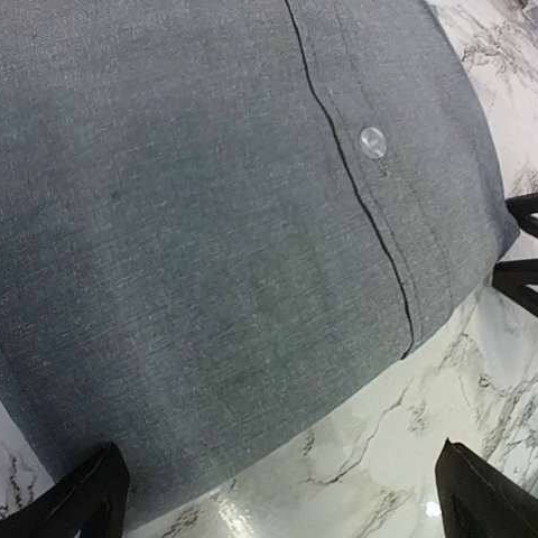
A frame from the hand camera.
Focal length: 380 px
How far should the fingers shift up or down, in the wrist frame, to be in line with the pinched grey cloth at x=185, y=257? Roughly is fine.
up: 5 cm
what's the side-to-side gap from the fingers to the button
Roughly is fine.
right: 3 cm
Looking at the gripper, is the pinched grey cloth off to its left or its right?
left
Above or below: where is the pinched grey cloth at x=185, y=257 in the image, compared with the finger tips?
above
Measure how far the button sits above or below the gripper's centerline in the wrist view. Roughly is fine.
up: 8 cm
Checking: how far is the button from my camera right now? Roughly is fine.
~13 cm
